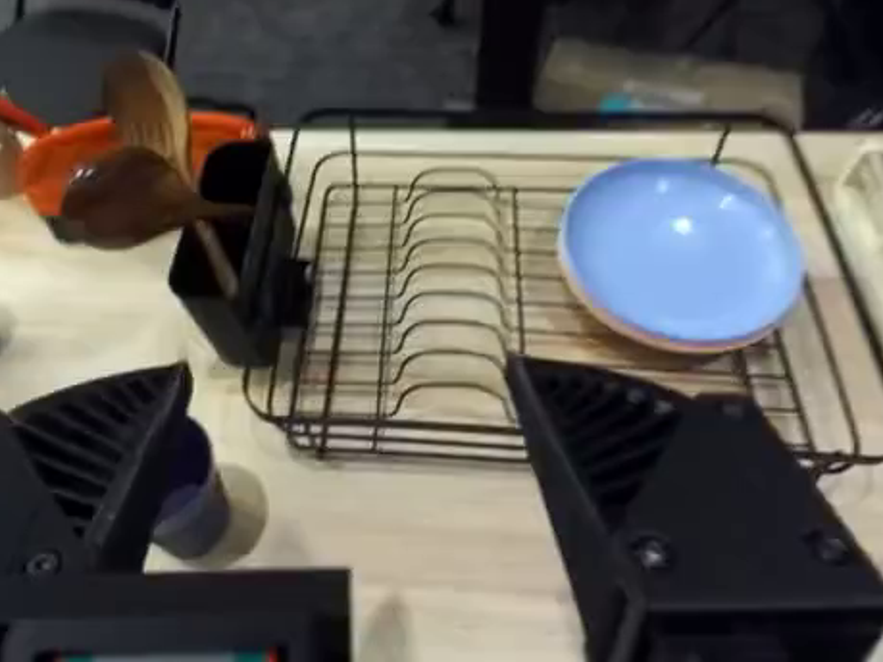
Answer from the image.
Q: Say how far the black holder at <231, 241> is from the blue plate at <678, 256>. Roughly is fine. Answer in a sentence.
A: I'd say 36 cm.
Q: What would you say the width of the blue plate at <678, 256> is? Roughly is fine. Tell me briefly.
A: The blue plate at <678, 256>: about 18 cm.
